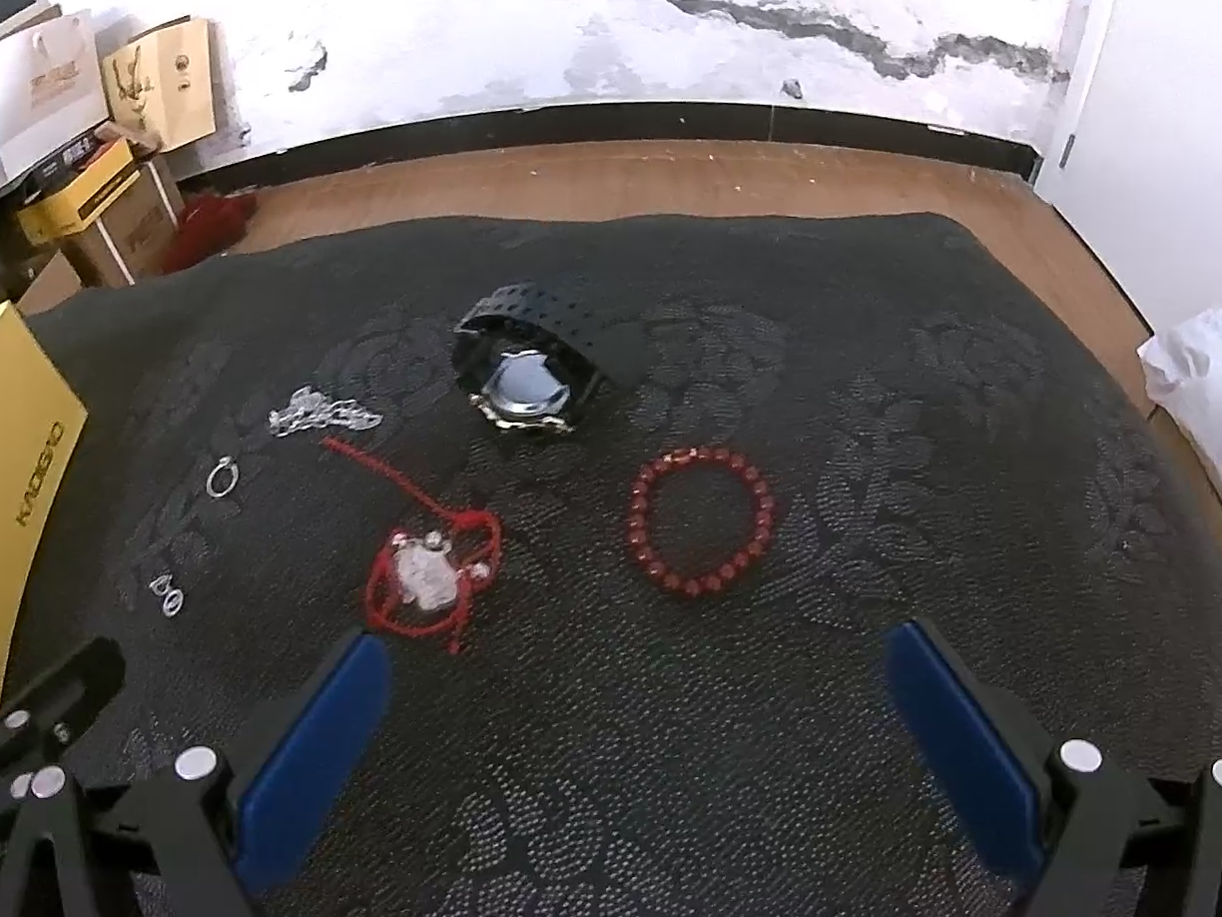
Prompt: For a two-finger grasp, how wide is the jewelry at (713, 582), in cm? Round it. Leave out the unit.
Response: 6

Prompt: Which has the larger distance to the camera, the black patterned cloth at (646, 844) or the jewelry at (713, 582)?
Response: jewelry

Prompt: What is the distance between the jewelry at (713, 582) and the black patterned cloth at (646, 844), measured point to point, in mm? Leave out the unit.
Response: 99

